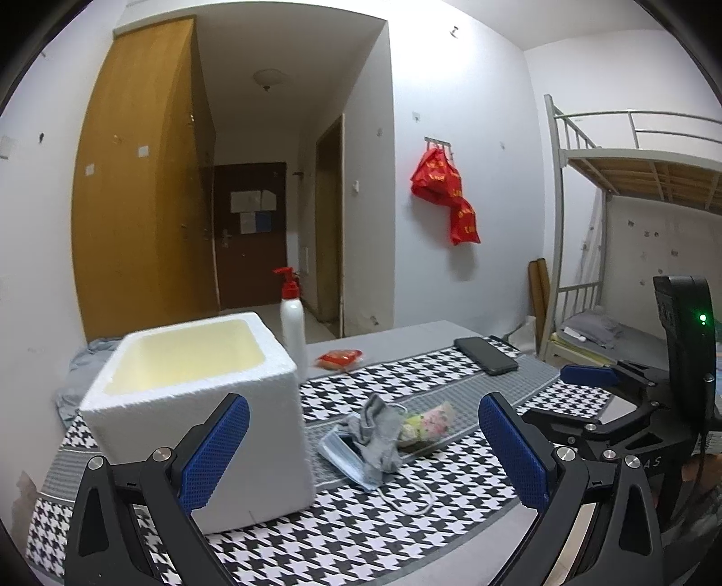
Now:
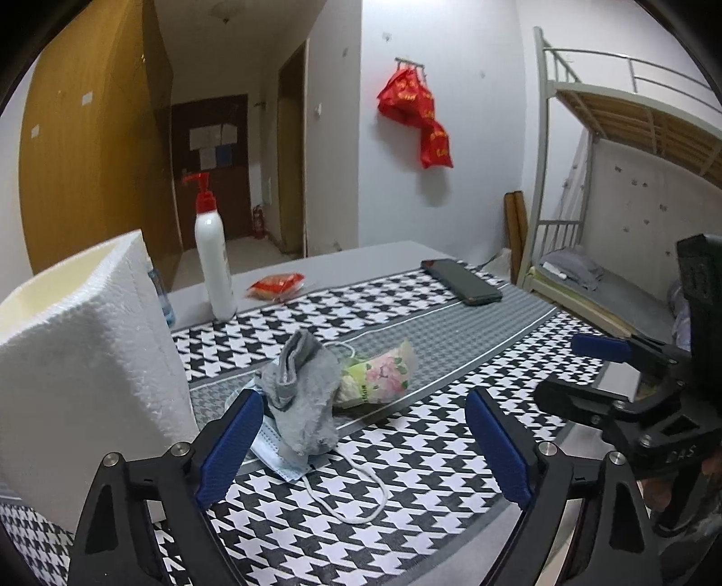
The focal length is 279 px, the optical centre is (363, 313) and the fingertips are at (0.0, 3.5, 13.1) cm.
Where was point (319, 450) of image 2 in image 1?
[390, 469]
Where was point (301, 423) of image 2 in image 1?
[379, 452]
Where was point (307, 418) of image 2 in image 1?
[383, 449]
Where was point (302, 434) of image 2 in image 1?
[380, 458]
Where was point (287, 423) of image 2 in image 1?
[369, 452]
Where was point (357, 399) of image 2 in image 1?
[413, 439]
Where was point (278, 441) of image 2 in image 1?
[362, 465]
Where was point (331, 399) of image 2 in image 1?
[397, 438]
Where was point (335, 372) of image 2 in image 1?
[399, 421]
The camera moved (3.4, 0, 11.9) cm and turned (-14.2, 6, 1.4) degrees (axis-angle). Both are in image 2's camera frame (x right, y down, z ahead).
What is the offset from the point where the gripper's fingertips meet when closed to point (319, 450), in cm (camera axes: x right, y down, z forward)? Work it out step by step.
In image 1: (390, 469)
Lens distortion: too large to triangulate
Depth by eye ≈ 17.6 cm
Right of the camera ≈ -3.0 cm
Down from the camera ≈ 9.6 cm
From the fingertips = (right, down, depth) - fingertips = (-3.0, 9.6, 17.6) - (0.0, 3.5, 13.1) = (-3.0, 6.1, 4.5) cm
Would the fingertips close on that exact spot? no
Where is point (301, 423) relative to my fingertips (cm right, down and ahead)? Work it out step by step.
In image 1: (379, 452)
Lens distortion: too large to triangulate
Depth by eye ≈ 18.0 cm
Right of the camera ≈ -4.3 cm
Down from the camera ≈ 7.7 cm
From the fingertips = (right, down, depth) - fingertips = (-4.3, 7.7, 18.0) - (0.0, 3.5, 13.1) = (-4.3, 4.2, 4.9) cm
Would the fingertips close on that exact spot? no
